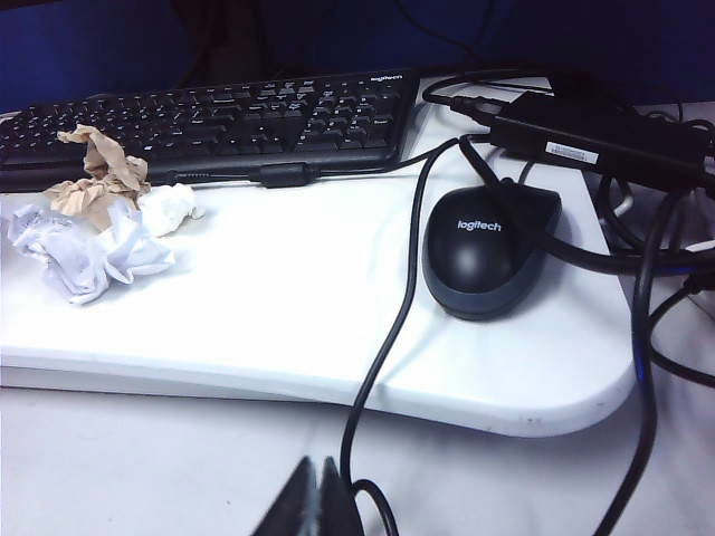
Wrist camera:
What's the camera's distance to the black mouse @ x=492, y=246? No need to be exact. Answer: About 9 inches
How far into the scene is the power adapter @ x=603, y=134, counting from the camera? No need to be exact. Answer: About 13 inches
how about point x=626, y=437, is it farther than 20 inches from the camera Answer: No
